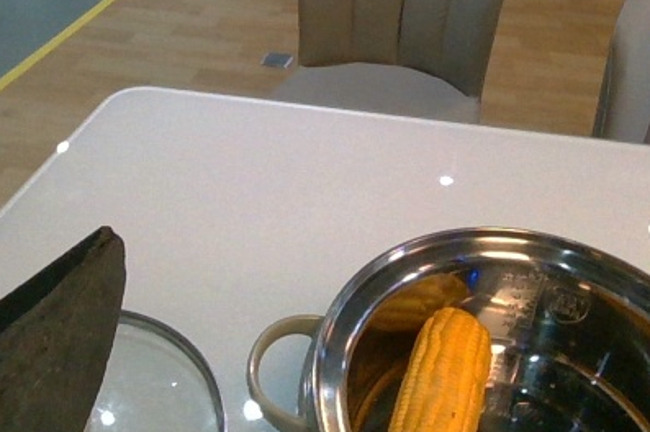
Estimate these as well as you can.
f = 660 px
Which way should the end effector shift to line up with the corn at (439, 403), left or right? Right
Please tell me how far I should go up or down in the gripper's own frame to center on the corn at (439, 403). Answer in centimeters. Down: 24.5 cm
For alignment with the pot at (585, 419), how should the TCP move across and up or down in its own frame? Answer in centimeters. Right: 15.3 cm, then down: 30.3 cm
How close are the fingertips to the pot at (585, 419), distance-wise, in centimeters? 38.6 cm
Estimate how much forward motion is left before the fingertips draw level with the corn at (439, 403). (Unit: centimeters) 15.5 cm
